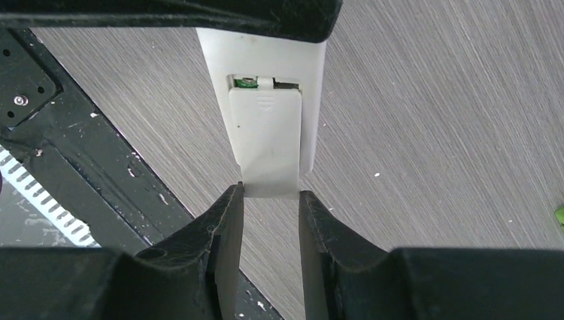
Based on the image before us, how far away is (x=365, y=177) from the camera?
1.148ft

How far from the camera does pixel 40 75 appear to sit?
0.29m

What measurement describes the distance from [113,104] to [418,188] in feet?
1.08

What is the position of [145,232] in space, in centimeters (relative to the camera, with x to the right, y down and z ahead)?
(-15.1, 8.0, 35.8)

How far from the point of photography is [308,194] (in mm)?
131

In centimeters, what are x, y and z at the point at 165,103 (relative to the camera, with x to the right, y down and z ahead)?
(-11.4, -5.5, 31.5)

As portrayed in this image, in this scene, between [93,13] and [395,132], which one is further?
[395,132]

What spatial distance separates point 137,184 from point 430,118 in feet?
1.02

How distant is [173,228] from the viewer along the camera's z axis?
0.36 metres

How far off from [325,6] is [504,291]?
58 millimetres

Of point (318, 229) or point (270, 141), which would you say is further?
point (270, 141)

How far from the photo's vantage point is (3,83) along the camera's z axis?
293 mm

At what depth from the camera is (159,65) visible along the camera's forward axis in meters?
0.30

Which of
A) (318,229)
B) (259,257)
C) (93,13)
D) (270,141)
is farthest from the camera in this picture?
(259,257)

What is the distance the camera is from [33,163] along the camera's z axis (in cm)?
32.4

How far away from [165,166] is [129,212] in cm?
6.8

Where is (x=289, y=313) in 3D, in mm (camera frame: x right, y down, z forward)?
(10, 191, 405)

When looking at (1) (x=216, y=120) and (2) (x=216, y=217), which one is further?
(1) (x=216, y=120)

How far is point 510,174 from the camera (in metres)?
0.36

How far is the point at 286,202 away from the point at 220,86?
9.81 inches

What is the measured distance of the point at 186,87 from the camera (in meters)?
0.31

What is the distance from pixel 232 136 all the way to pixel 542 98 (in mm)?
352

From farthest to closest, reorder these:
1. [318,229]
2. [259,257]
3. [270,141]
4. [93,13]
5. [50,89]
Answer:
[259,257]
[50,89]
[270,141]
[318,229]
[93,13]
